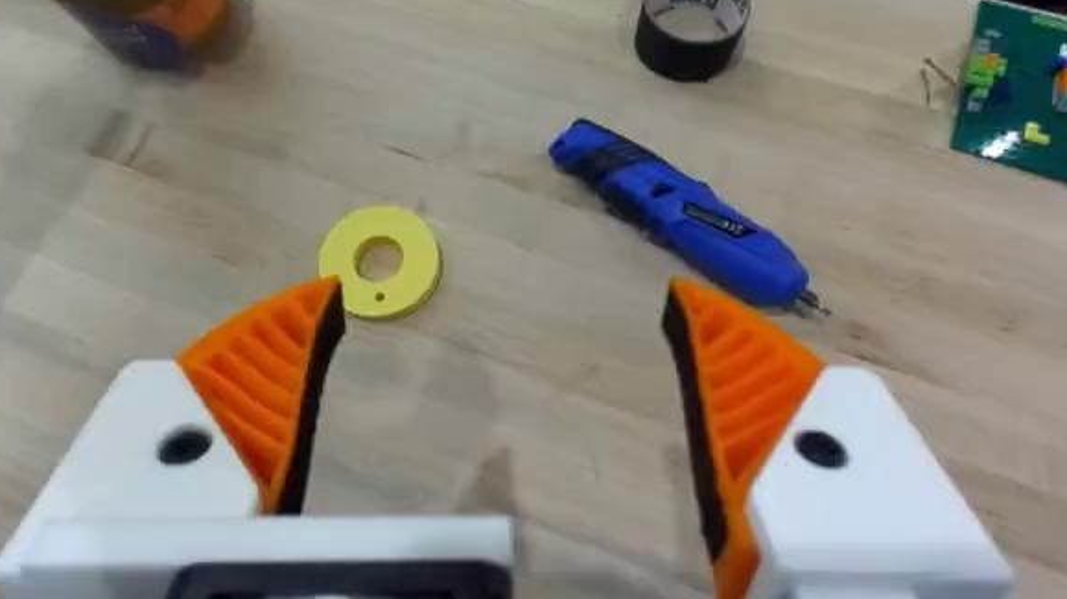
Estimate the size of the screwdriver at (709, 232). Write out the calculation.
Real span ≈ 23.2 cm
Endpoints: (562, 135), (828, 311)
Span in the image = √((828 − 562)² + (311 − 135)²) = 319 px
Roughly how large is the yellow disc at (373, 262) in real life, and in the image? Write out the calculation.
Real span ≈ 9.0 cm
Endpoints: (319, 262), (439, 262)
Span in the image = 439 − 319 = 120 px
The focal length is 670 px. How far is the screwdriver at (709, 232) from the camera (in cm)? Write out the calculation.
Depth = focal length × real span / span in the image = 670 × 23.2 / 319 = 48.7 cm
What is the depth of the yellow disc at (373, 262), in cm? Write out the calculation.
Depth = focal length × real span / span in the image = 670 × 9.0 / 120 = 50.2 cm
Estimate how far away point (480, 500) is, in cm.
44.5
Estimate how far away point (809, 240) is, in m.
0.504
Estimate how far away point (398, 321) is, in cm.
49.6
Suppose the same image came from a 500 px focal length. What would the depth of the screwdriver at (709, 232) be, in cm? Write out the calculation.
Depth = focal length × real span / span in the image = 500 × 23.2 / 319 = 36.4 cm
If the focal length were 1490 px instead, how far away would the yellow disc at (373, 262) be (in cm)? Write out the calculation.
Depth = focal length × real span / span in the image = 1490 × 9.0 / 120 = 111.8 cm
